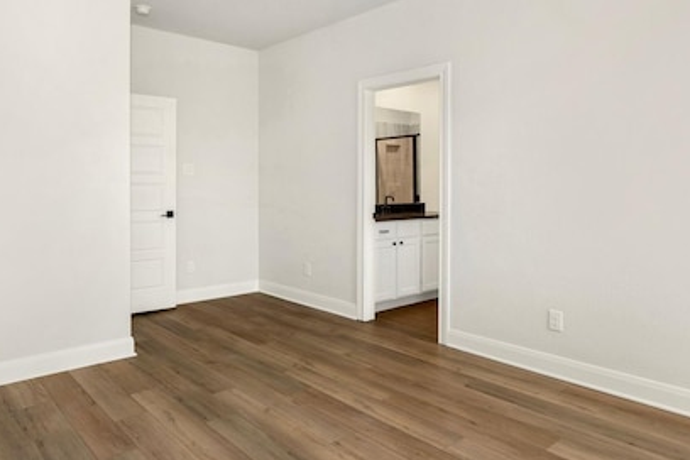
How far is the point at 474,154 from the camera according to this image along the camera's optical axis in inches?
145

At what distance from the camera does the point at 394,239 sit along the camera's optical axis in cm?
485

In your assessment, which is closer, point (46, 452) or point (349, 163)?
point (46, 452)

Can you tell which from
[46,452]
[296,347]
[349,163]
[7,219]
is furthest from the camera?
[349,163]

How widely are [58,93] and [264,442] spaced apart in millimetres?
2546

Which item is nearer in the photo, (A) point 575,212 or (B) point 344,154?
(A) point 575,212

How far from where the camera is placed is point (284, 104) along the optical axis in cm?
517

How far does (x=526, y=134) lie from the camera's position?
3.40 meters

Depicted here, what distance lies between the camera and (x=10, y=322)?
9.87 ft

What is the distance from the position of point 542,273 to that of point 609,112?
3.58 ft

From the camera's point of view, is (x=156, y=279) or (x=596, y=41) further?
(x=156, y=279)

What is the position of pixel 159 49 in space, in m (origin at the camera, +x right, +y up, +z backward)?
(-1.88, 1.83, -4.67)

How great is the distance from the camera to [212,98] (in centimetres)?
512

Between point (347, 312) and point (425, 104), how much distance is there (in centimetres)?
305

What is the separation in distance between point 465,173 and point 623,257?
3.77 feet

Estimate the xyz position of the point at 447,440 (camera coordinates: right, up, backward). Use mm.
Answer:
(481, -1008, -2544)

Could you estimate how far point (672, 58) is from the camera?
279cm

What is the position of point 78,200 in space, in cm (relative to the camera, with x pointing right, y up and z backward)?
(-184, 21, -322)

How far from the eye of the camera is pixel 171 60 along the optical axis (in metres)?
4.77

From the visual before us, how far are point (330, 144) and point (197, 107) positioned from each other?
1527mm

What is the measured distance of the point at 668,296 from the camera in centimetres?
293

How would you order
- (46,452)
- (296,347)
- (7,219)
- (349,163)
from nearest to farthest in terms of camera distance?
(46,452) → (7,219) → (296,347) → (349,163)

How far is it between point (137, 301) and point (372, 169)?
8.43 feet
